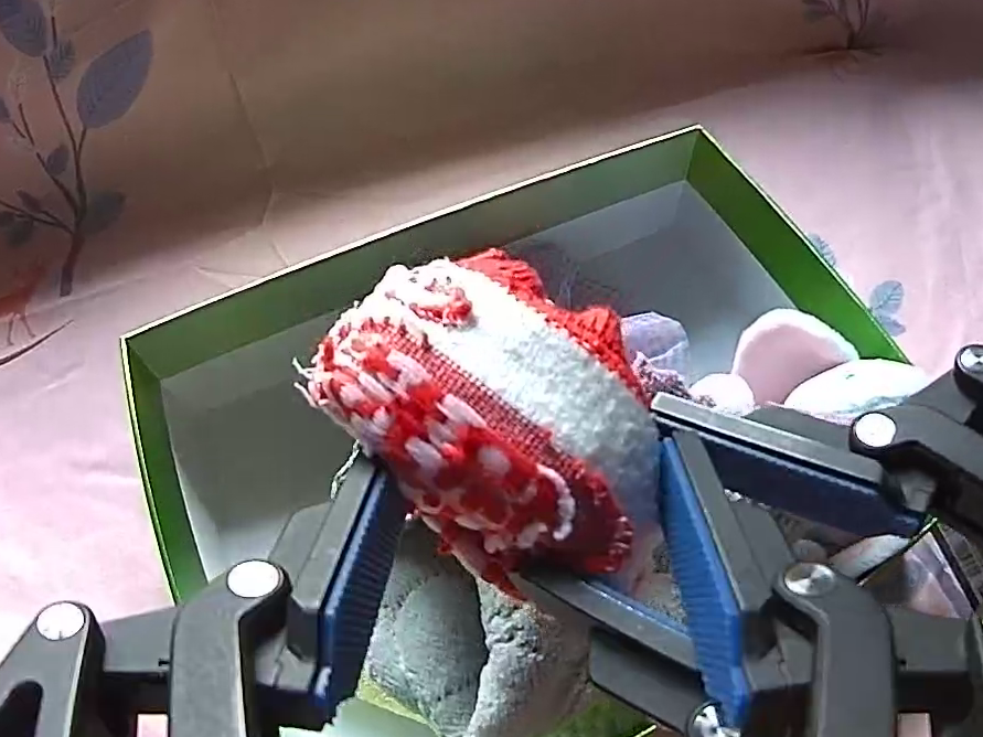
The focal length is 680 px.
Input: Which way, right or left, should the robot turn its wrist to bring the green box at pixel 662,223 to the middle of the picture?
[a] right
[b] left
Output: [a]
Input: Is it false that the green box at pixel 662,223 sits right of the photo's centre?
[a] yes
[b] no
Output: [b]
